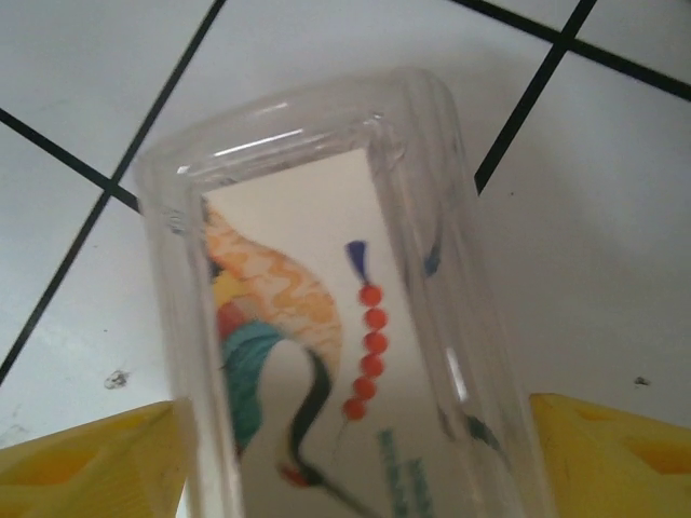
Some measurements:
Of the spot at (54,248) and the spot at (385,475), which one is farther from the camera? The spot at (54,248) is farther.
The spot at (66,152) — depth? It's 14.2 cm away.
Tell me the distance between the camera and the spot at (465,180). Somewhere near 11.5 cm.
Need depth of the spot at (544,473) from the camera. Close to 8.8 cm.
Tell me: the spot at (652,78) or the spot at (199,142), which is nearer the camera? The spot at (652,78) is nearer.
